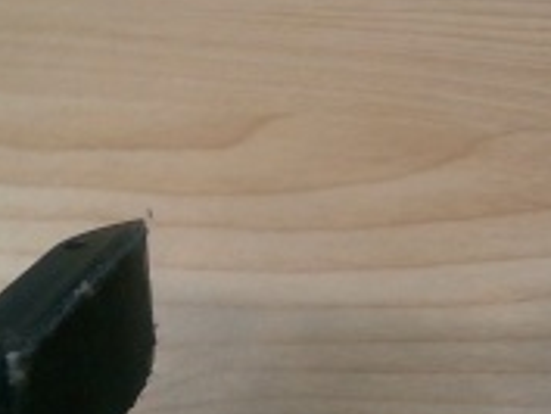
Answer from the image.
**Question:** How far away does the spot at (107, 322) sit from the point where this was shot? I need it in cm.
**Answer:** approximately 8.4 centimetres

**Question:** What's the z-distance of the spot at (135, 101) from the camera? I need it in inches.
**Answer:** approximately 7.2 inches

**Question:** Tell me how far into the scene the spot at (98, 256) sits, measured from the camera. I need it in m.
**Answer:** approximately 0.086 metres

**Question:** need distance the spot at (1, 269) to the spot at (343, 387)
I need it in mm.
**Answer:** approximately 79 millimetres

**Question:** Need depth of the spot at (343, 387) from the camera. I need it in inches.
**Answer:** approximately 4.9 inches

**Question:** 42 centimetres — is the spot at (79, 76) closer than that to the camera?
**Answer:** yes

